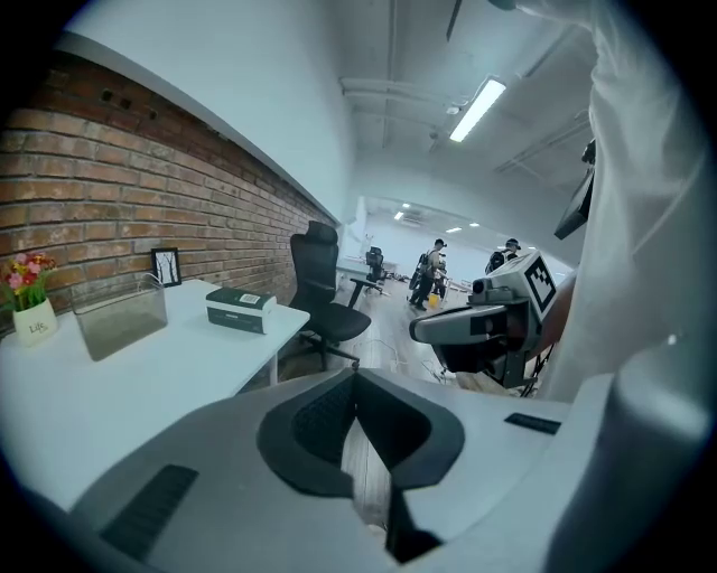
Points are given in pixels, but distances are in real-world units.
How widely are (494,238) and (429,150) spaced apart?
280.9 centimetres

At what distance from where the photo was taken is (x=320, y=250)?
136.6 centimetres

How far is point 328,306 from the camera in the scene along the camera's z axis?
1420mm

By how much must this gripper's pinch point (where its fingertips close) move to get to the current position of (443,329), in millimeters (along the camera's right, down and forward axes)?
(79, -11, 46)

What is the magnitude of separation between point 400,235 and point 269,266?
4.144 m

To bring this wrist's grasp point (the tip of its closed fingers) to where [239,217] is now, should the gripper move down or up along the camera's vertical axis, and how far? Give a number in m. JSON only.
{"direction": "up", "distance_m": 0.457}

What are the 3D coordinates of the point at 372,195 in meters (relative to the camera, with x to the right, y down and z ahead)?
(0.298, -1.726, 2.904)

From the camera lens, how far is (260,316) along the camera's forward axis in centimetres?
35.0

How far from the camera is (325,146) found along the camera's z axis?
1377 mm

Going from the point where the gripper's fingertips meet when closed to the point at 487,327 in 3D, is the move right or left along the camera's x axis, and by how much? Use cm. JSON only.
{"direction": "right", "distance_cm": 12.5}

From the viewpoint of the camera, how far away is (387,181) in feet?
9.255

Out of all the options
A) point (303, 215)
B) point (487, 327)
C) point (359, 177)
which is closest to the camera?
point (487, 327)

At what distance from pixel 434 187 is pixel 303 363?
346.1 centimetres

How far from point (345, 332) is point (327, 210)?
1.659 meters

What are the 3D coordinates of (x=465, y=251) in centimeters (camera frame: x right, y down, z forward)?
(300.5, -100.8, 413.4)

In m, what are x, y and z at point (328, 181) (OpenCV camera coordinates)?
(-0.324, -1.244, 1.776)

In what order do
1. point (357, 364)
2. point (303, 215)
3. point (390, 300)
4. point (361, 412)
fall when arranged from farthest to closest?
point (390, 300) > point (303, 215) > point (357, 364) > point (361, 412)

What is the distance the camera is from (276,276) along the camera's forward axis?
54.84 inches

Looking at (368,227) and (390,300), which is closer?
(390,300)

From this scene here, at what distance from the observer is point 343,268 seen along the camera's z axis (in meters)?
2.107

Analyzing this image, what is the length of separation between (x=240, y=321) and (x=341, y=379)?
37.1cm

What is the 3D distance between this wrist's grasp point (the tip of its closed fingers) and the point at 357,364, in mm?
1405

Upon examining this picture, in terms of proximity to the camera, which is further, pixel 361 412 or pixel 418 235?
pixel 418 235

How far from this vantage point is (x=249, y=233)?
938mm

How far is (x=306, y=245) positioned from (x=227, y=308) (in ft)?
3.224

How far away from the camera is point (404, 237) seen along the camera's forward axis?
15.248ft

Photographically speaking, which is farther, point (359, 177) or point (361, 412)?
point (359, 177)
